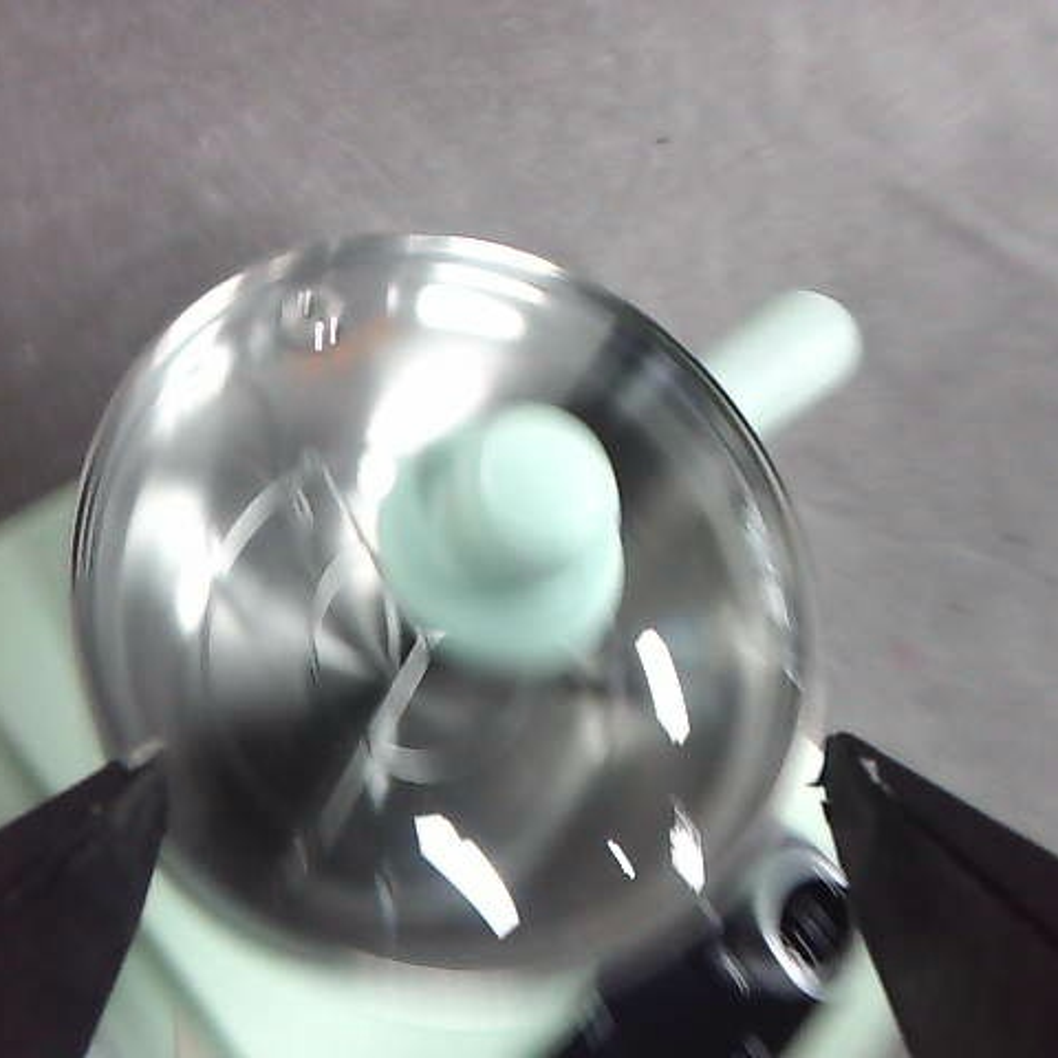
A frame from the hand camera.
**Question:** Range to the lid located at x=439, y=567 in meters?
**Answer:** About 0.18 m.

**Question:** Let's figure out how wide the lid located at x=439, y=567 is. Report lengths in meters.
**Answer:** About 0.15 m.

